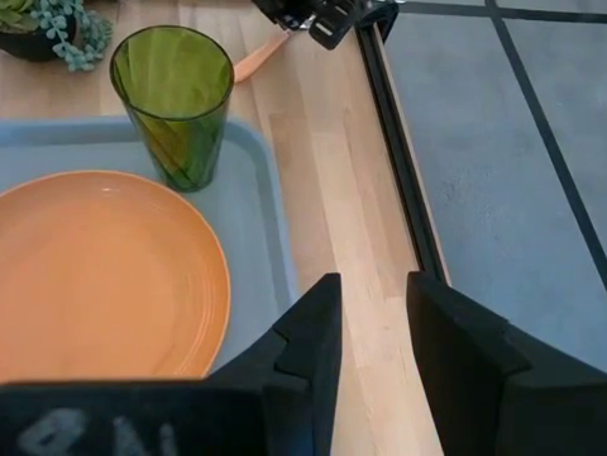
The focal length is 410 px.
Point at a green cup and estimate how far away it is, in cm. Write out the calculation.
Pixel: (171, 63)
Edges: (147, 28), (217, 156)
Apparent size = √((217 - 147)² + (156 - 28)²) = 146 px
Physical size ≈ 12.2 cm
Depth = focal length · physical size / apparent size = 410 · 12.2 / 146 = 34.3 cm
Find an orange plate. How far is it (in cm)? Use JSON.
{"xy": [77, 272], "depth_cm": 38.4}
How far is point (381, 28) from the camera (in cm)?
59.9
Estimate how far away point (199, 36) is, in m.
0.332
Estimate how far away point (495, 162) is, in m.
1.607
